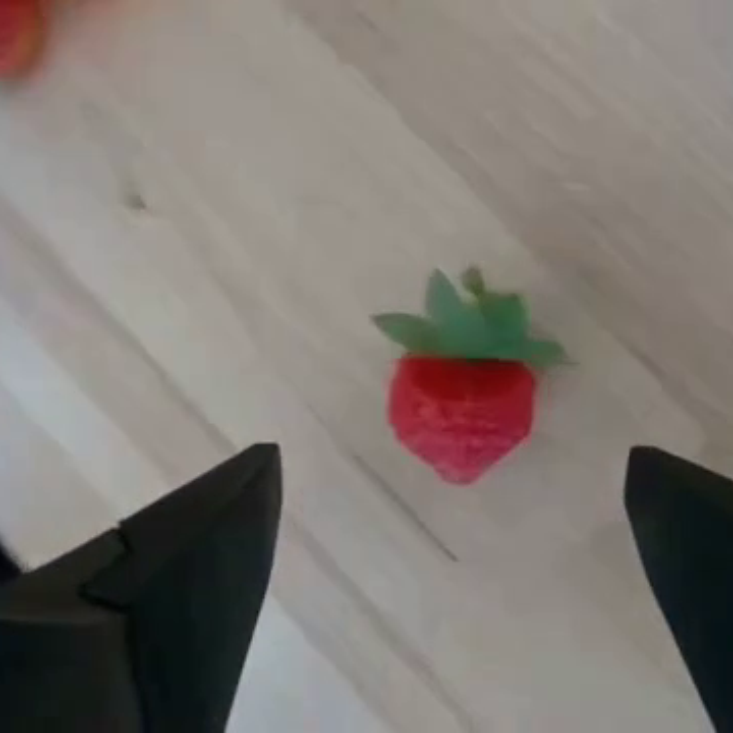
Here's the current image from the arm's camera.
What is the forward (approach-axis) distance from the jaw tips to the strawberry near (x=461, y=391)? Report lengths in cm. Tell me briefly.
Answer:
Along the tool axis, the strawberry near (x=461, y=391) sits beyond the tool tip by 3.4 centimetres.
